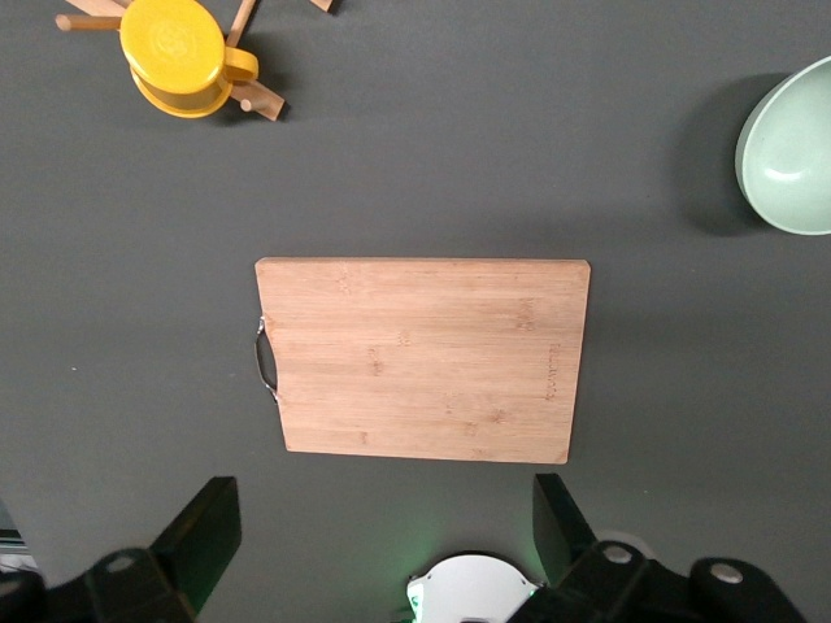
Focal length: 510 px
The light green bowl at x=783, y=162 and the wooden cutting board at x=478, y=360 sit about 32.2 centimetres from each other.
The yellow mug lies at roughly 35.0 centimetres from the camera.
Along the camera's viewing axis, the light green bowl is 42.5 centimetres out.
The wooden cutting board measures 32.4 centimetres across.
